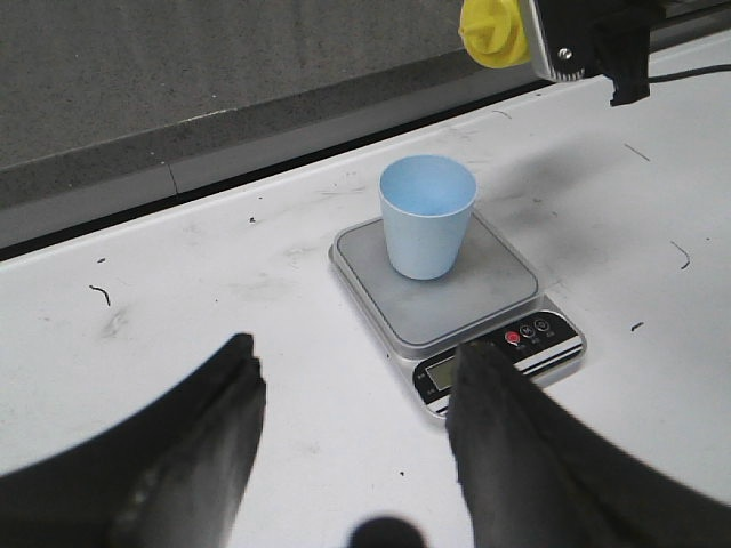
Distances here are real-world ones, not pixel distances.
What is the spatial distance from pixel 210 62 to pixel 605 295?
449 mm

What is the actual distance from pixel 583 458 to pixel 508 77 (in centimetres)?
70.2

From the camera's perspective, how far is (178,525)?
76 millimetres

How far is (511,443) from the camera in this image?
91 mm

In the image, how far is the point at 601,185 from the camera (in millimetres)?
608

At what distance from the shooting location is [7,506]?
0.061 meters

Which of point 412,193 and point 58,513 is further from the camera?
point 412,193

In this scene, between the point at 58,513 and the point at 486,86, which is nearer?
the point at 58,513

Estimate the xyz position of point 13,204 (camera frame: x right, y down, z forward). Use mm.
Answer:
(-318, -39, 509)

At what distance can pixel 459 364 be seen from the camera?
11.9cm

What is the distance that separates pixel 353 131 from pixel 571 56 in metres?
0.346

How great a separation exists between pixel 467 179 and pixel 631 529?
378 mm

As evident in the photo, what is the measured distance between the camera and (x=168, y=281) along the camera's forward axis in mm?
516

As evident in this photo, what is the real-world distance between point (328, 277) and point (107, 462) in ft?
1.465

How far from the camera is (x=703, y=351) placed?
1.496 feet

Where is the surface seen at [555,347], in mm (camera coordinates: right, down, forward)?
(146, 76, 434)

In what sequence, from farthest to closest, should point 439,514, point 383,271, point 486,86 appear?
point 486,86, point 383,271, point 439,514

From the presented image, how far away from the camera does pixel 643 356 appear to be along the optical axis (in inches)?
17.83

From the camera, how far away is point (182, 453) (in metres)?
0.076

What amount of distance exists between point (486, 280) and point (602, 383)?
11.7cm

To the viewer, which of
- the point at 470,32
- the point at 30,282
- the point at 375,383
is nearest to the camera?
the point at 470,32

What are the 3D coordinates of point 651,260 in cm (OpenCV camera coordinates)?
(26.7, 1.1, 52.8)

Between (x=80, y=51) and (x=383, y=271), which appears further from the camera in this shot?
(x=80, y=51)
